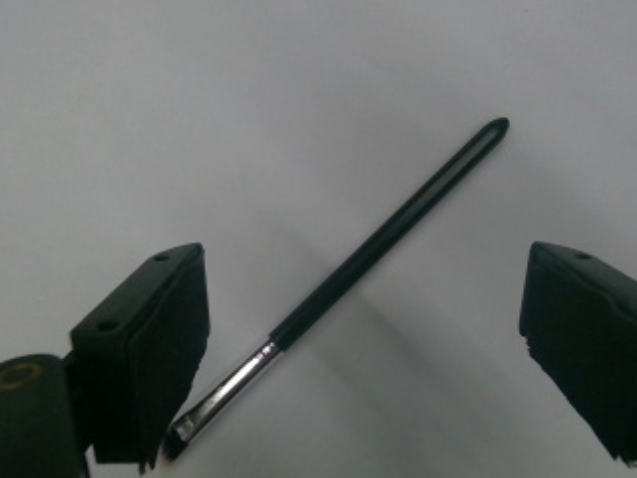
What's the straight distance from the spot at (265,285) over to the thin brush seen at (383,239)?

Approx. 1.6 inches.

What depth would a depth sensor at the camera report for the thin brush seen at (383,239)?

Approx. 5.5 inches.

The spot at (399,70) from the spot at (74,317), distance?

Approx. 5.4 inches.

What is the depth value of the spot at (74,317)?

Approx. 5.6 inches.

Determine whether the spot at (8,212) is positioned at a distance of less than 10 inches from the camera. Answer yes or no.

Yes.

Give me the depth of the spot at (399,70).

Approx. 5.8 inches.

